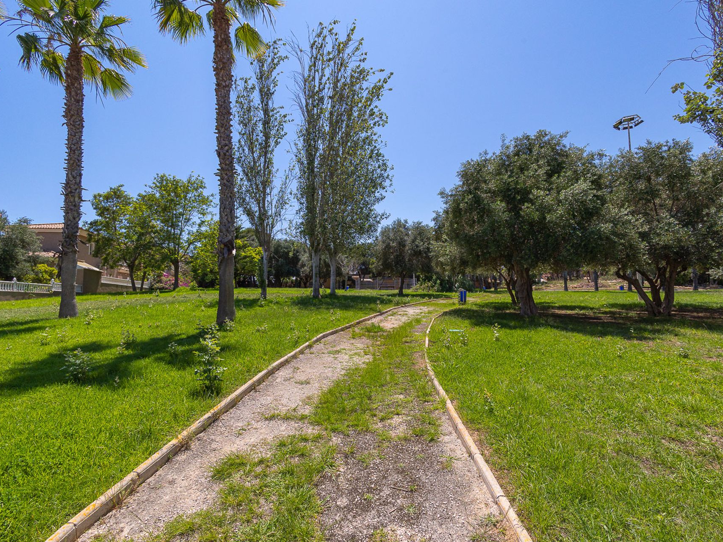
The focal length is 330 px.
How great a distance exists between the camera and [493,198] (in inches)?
573

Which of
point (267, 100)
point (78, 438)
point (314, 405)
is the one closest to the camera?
point (78, 438)

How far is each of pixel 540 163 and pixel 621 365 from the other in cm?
1046

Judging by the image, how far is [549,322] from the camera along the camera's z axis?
1332cm

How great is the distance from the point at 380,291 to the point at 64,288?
29.7 m

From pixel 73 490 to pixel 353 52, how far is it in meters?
23.4

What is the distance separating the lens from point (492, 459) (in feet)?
11.5

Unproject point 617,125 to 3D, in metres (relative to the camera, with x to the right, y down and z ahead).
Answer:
(24.71, -14.01, 30.93)

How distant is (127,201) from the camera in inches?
1300

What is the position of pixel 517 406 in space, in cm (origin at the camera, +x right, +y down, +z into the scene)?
(227, 196, 469)

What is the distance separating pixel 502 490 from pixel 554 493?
0.43 metres

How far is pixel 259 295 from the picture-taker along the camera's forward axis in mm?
21143

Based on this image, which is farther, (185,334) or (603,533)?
(185,334)

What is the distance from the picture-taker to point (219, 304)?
1056 cm

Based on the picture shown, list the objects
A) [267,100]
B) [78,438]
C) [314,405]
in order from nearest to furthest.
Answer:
[78,438] → [314,405] → [267,100]

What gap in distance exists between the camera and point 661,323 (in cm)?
1274

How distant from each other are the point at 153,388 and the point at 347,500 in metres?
4.02

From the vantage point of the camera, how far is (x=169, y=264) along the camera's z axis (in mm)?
32348

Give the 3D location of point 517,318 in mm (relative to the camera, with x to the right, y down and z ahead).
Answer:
(7098, 2152, 14667)

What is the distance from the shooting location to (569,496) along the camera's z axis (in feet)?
9.20

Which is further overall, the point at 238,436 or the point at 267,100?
the point at 267,100

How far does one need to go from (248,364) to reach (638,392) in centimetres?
700

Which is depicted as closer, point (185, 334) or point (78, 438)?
point (78, 438)
